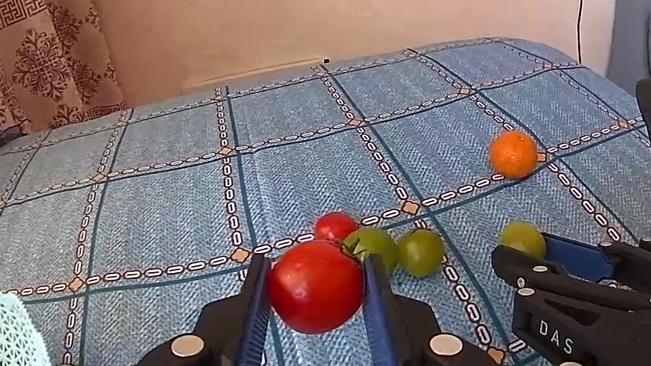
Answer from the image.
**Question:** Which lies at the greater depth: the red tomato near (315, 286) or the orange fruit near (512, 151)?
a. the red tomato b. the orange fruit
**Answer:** b.

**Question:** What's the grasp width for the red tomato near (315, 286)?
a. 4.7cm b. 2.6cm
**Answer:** b.

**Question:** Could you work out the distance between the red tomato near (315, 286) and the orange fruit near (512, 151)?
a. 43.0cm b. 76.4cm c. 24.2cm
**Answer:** c.

